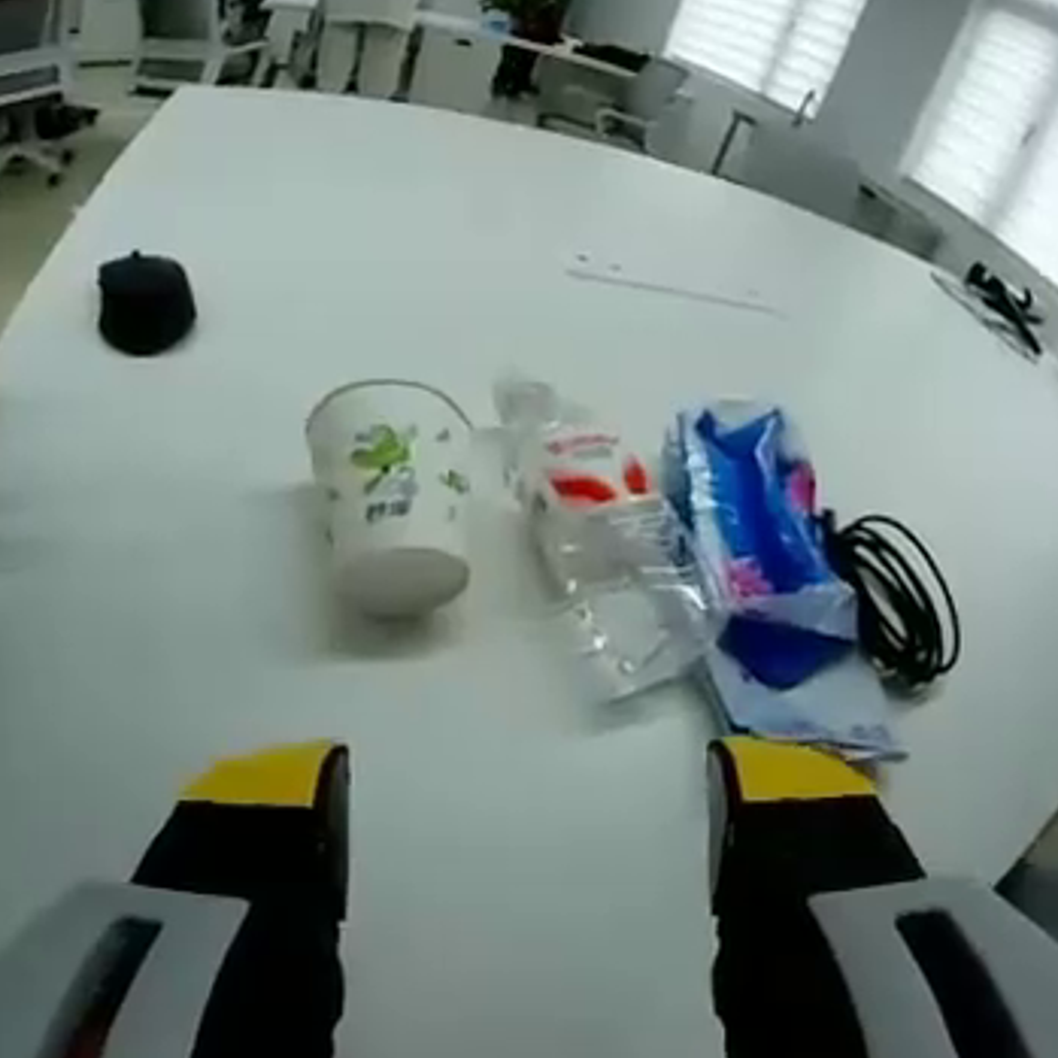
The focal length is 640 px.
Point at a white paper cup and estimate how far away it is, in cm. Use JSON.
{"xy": [392, 495], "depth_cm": 23.4}
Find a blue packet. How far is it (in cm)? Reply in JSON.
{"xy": [765, 550], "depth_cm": 30.9}
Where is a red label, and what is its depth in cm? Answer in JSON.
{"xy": [589, 483], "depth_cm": 27.9}
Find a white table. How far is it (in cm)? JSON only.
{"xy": [295, 256], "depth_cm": 45.8}
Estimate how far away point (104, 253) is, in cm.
39.2
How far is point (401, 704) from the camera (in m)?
0.23
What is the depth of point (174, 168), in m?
0.54
